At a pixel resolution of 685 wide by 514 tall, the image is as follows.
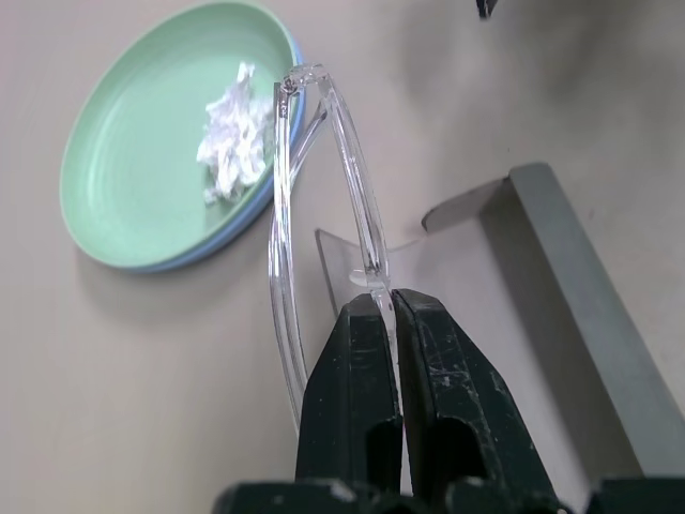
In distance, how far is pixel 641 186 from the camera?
16.6cm

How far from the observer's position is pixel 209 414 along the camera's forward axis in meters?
0.21

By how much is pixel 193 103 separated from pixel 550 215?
0.23m

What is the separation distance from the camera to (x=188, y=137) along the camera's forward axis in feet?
0.89

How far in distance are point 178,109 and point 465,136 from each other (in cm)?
19.2

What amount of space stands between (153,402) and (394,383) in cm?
20.3

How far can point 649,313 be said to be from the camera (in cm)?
15.1

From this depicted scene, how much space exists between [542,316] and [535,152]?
0.07 metres

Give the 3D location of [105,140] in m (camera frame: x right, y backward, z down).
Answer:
(-0.167, -0.294, -0.084)

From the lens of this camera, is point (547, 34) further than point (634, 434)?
Yes

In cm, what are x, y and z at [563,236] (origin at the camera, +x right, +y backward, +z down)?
(8.0, -15.1, -0.8)

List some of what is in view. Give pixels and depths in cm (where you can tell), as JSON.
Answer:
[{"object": "light blue plate", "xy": [212, 241], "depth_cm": 22.5}, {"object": "clear glasses", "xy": [351, 182]}]

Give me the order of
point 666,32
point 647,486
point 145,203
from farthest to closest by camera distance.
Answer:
point 145,203, point 666,32, point 647,486

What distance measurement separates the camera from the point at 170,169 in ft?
0.89

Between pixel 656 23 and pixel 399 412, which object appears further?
pixel 656 23

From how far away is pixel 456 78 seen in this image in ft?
0.68

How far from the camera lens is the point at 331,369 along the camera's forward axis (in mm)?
70

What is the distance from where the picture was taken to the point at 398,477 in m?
0.07
